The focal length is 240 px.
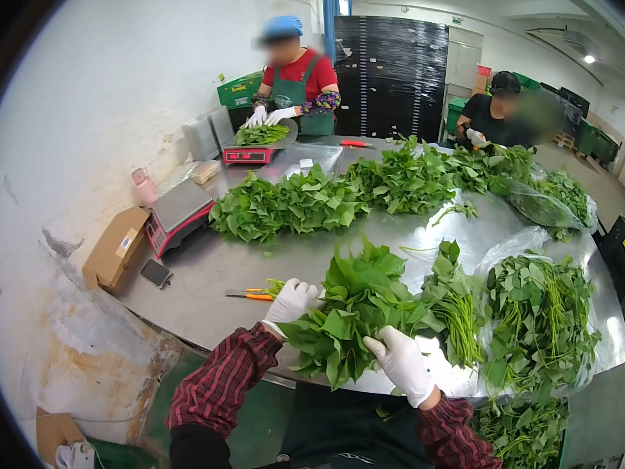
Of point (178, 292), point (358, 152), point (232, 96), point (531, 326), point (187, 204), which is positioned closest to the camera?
point (531, 326)

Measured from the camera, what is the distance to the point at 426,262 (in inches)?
26.50

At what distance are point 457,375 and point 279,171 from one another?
1.103 m

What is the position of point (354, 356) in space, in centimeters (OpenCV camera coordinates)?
(6.1, 18.4, 32.4)

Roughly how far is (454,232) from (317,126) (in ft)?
3.351

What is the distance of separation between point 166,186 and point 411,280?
134.5 cm

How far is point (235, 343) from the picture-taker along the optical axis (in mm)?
378

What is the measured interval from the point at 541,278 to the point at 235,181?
1475 millimetres

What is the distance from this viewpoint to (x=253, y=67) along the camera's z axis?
5.804ft

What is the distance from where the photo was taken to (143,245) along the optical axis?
2.884 ft

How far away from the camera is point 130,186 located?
3.387 ft

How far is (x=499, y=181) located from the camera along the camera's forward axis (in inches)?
33.46

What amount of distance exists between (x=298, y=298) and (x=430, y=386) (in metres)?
0.262

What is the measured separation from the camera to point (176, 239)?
82.2 cm

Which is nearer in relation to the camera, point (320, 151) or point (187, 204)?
point (187, 204)

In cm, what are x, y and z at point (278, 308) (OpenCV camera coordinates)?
(-6.1, 12.7, 40.3)

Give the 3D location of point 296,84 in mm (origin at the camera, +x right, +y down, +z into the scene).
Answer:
(-113, -841, 1162)

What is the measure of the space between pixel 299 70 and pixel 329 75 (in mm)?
168

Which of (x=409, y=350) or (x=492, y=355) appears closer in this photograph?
(x=409, y=350)

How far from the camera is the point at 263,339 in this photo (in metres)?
0.378

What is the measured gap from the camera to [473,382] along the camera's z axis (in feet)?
1.292

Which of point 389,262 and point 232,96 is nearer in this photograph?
point 389,262

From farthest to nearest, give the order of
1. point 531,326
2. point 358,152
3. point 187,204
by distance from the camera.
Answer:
point 358,152, point 187,204, point 531,326
